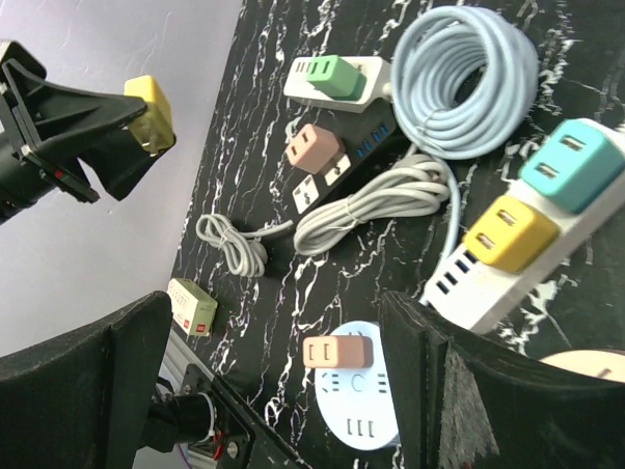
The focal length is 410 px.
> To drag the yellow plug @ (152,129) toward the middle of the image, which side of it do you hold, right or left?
Right
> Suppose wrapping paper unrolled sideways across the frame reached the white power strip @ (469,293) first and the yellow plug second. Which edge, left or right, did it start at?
Right
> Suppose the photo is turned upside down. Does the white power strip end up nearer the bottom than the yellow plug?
No
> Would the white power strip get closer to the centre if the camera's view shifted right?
Yes
